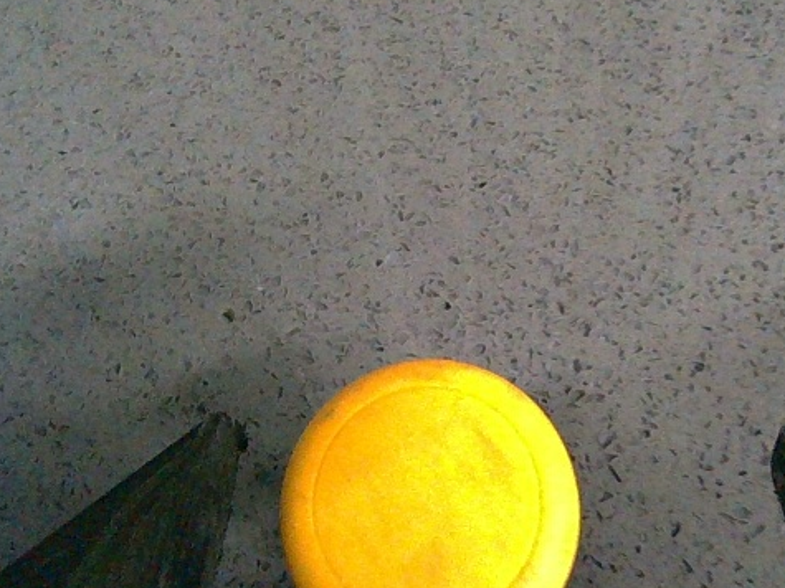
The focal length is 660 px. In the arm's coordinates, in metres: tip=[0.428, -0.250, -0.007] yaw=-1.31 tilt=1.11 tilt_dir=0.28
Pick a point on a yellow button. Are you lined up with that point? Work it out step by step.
Yellow button: at (432, 516)
Spot straight below the gripper: (496, 439)
Error right in the picture ≈ -0.010 m
Error up in the picture ≈ -0.017 m
Picture right, in the arm's axes = (cos(yaw), sin(yaw)) = (cos(-1.31), sin(-1.31)) = (0.258, -0.966)
Picture up, in the arm's axes = (-sin(yaw), cos(yaw)) = (0.966, 0.258)
Move = error right * picture right + error up * picture up = -0.010 * (0.258, -0.966) + (-0.017) * (0.966, 0.258) = (-0.019, 0.005) m
New position = tip + move = (0.428, -0.250) + (-0.019, 0.005) = (0.409, -0.245) m
Length of the move = sqrt((-0.019)^2 + 0.005^2) = 0.01965 m
Lined up (within 0.02 m)? 0.01965 < 0.02, so yes
